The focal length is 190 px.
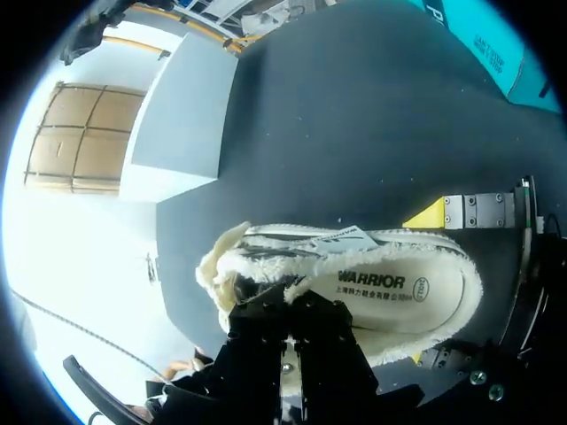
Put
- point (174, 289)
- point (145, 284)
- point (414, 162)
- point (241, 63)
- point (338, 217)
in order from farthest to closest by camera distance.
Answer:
point (145, 284)
point (174, 289)
point (241, 63)
point (338, 217)
point (414, 162)

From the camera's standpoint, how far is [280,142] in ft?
0.674

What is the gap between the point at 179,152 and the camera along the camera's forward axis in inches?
8.51

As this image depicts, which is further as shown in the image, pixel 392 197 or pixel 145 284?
pixel 145 284

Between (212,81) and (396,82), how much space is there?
0.955 ft

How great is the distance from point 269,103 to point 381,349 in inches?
11.26

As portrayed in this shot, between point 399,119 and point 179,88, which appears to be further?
point 179,88

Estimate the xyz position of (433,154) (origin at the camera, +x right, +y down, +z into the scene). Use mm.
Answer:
(118, -52, 112)

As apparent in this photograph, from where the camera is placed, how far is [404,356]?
76 millimetres

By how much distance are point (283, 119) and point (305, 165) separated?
0.072 m

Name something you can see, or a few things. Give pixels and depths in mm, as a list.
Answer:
- insole [398, 289]: 107 mm

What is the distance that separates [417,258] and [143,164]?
0.290 meters

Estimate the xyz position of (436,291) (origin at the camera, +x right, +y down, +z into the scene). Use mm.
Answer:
(99, 49, 89)

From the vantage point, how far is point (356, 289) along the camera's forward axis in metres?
0.127

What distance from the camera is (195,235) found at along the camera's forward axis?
12.32 inches

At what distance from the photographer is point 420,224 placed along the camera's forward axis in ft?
0.337

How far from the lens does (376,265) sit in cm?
12.0

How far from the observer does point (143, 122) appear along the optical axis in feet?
0.537
